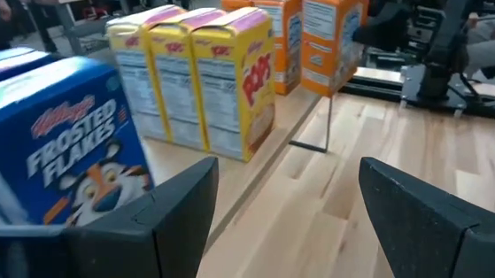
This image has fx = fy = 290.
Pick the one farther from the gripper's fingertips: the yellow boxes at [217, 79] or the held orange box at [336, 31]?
the held orange box
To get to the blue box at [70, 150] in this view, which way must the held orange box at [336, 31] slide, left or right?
left
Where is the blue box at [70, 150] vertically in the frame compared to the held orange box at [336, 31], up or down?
down
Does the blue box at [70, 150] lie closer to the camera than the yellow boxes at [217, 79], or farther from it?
closer
